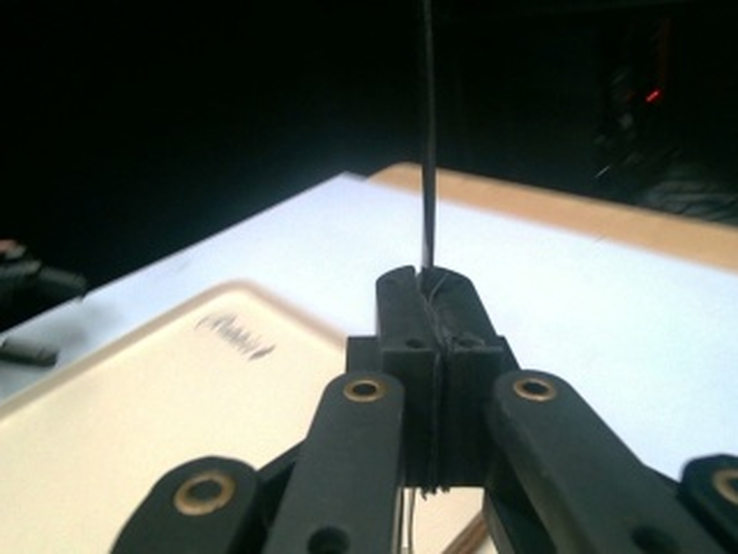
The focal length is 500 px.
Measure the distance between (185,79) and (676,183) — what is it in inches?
65.87

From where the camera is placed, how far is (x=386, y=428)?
0.06 metres

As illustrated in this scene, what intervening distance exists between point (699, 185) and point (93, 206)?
1852 mm

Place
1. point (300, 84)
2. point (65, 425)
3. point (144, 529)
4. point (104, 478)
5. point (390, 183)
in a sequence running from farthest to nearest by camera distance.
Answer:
point (300, 84), point (390, 183), point (65, 425), point (104, 478), point (144, 529)

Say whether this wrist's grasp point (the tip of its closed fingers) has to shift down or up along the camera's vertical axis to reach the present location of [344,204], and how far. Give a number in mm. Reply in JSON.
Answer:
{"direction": "up", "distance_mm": 98}

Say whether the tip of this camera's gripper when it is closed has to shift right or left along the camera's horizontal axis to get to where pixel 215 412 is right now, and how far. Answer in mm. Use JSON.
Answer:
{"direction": "left", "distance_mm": 119}

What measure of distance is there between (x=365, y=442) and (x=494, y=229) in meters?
0.45

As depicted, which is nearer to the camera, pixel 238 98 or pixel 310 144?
pixel 238 98

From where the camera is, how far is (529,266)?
424 mm

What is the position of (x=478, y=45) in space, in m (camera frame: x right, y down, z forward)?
(0.318, -0.673, 1.444)

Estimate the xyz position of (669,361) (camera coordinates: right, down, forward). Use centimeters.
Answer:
(18.6, 5.2, 30.6)

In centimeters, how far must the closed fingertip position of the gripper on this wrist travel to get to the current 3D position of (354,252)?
40.7

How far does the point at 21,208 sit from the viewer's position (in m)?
0.82

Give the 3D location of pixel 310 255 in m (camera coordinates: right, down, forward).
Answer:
(-0.062, -0.023, 0.536)

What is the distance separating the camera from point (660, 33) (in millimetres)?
1640

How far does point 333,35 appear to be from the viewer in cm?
113.4

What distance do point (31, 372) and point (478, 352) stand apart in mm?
511

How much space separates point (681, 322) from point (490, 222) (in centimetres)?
21.1

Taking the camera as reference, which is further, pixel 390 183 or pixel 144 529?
pixel 390 183

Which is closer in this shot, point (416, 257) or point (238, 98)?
point (416, 257)

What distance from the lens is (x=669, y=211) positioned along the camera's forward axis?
65.18 inches

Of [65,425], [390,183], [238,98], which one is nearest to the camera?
[65,425]

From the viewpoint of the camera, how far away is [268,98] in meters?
1.06

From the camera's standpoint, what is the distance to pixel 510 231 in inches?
18.89

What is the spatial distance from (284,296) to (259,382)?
11.7cm

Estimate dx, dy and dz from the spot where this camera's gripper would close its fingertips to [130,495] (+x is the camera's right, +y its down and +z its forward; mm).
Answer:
(-157, 127, 196)

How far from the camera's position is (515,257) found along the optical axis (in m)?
0.44
